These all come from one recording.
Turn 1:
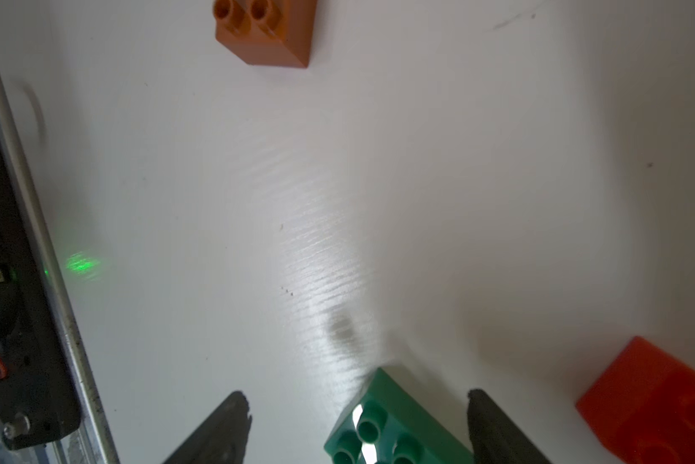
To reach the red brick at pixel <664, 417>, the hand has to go right.
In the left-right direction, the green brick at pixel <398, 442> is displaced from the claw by 1.6 centimetres to the right.
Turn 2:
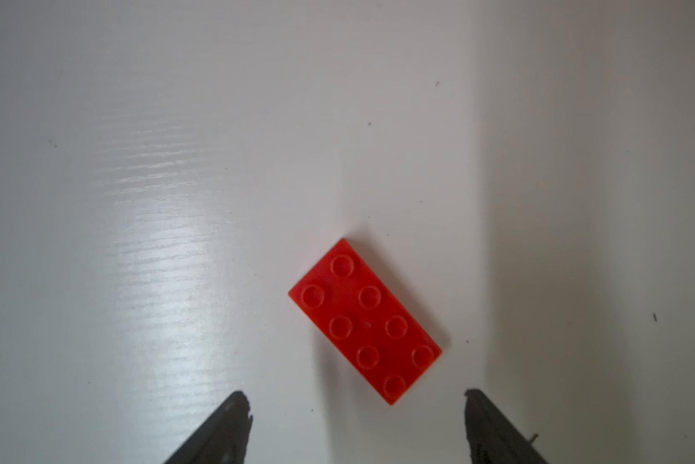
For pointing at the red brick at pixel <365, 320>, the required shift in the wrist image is up.
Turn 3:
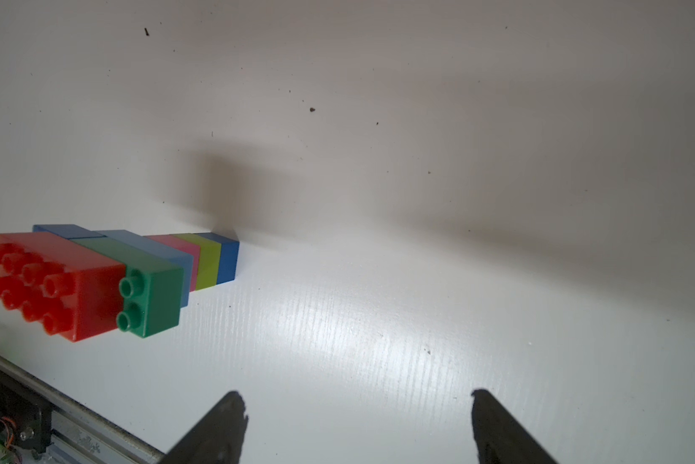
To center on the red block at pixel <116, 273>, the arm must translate left.
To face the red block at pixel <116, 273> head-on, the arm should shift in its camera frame up.
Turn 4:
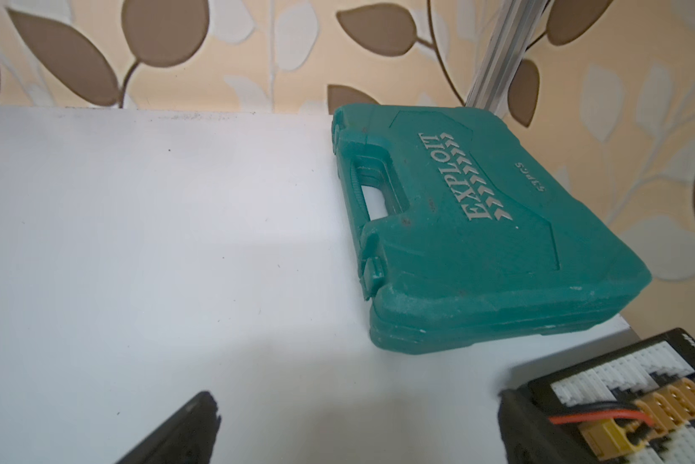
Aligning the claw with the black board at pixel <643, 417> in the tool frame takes 15.3 centimetres to the right and 5.3 centimetres down.
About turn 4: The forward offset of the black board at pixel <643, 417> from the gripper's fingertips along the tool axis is 3.6 centimetres.
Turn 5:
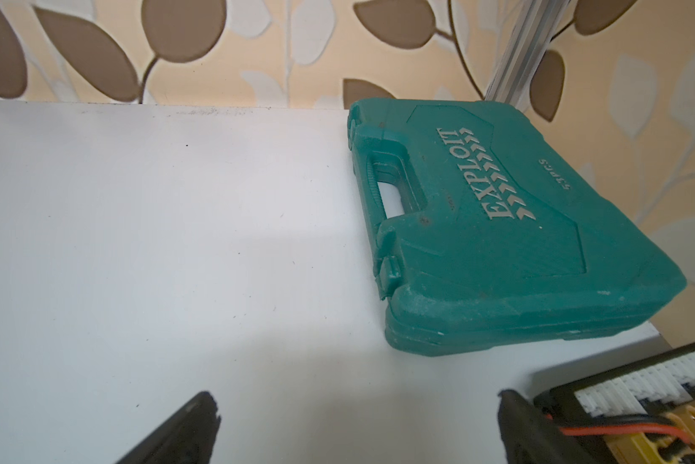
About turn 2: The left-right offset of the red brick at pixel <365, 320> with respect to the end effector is 0.5 centimetres to the right.
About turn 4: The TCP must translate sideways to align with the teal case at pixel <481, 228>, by 9.0 centimetres to the right.
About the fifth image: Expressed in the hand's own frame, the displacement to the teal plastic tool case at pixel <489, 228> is 8.9 centimetres to the right, 1.6 centimetres up and 11.1 centimetres forward.
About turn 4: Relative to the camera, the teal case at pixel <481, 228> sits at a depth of 19.9 centimetres.
